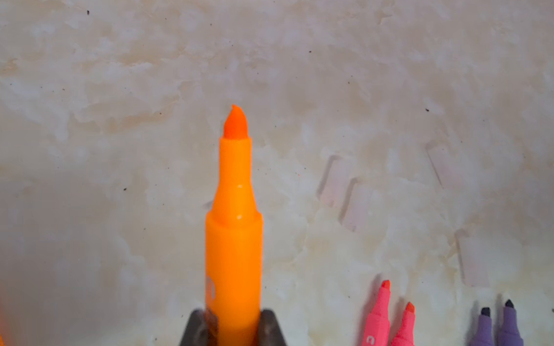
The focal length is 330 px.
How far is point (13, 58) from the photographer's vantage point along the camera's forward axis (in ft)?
0.684

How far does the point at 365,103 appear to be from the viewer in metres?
0.322

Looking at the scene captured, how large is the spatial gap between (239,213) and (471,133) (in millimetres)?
352

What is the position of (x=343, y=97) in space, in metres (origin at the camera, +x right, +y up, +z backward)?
(0.060, 0.067, -0.314)

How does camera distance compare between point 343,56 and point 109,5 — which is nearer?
point 109,5

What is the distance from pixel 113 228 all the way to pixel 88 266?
0.025 m

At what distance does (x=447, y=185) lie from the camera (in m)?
0.328

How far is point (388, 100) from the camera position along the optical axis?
1.099ft

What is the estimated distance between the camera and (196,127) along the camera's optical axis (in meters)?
0.249

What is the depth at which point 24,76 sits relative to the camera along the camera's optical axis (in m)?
0.208

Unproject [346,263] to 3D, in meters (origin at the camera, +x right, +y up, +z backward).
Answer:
(0.050, -0.063, -0.265)

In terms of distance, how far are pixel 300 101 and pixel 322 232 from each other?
107 millimetres

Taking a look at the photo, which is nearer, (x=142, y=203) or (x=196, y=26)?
(x=142, y=203)

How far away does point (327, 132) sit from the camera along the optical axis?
29.6 cm

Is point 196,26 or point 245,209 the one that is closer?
point 245,209

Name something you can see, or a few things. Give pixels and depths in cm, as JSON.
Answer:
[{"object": "orange pen", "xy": [234, 235], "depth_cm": 7.9}, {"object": "table", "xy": [129, 1], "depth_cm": 25.8}]

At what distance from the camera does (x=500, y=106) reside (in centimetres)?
39.5

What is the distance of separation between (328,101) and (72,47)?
0.721 ft
